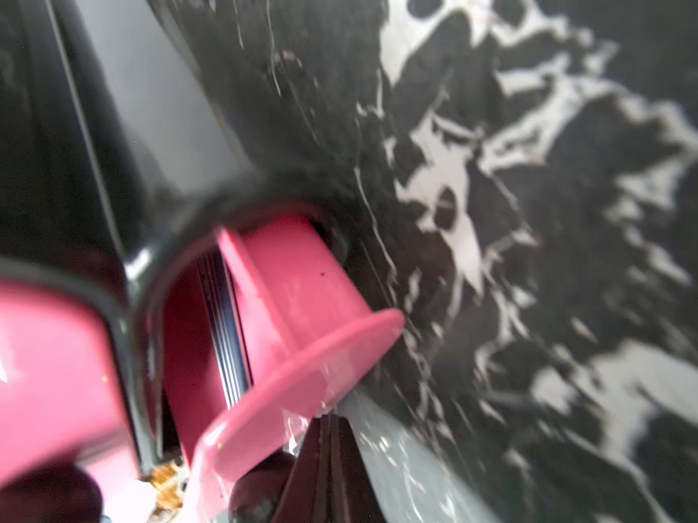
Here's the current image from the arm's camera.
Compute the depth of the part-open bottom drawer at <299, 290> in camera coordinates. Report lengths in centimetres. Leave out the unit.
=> 7.1
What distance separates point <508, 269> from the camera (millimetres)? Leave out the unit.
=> 63
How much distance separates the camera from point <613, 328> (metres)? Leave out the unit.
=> 0.053
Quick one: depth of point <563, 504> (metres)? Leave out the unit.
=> 0.063
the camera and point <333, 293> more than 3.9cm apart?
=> Yes
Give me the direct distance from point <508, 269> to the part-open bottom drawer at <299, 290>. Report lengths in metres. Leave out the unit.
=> 0.046
